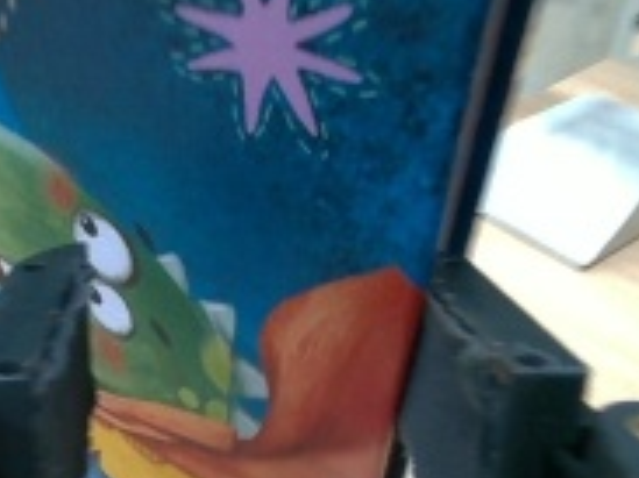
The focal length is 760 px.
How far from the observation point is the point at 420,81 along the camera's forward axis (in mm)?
72

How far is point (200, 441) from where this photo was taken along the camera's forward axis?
0.129 m

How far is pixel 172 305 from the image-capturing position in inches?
4.28

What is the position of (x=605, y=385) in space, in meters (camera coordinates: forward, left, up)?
(0.254, -0.086, -0.045)

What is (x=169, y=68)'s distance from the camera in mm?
85

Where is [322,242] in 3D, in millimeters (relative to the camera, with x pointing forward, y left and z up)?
(86, 0, 0)

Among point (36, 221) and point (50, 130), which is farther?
point (36, 221)

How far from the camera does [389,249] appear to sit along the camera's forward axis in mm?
82

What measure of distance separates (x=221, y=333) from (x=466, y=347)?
0.037 metres

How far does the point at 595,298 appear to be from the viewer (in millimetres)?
289

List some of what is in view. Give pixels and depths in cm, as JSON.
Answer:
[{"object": "cover", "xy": [134, 92], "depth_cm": 9.0}]

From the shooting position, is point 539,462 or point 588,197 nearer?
point 539,462

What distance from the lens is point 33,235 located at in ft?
0.428

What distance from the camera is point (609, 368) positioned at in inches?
10.27

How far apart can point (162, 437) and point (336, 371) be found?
60mm

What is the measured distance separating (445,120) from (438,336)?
0.075 feet

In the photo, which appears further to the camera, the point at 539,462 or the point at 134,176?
the point at 134,176

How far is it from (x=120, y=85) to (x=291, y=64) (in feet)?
0.083
